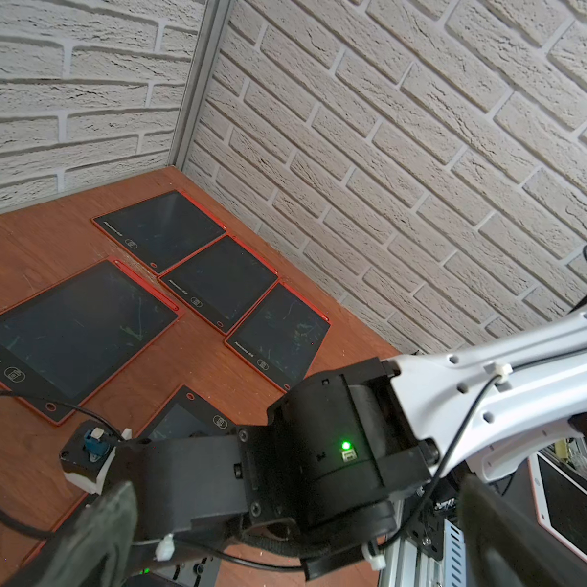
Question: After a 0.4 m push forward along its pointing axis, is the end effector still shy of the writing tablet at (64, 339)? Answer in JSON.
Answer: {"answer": false}

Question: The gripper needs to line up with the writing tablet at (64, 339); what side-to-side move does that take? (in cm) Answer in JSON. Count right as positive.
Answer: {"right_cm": -29.2}

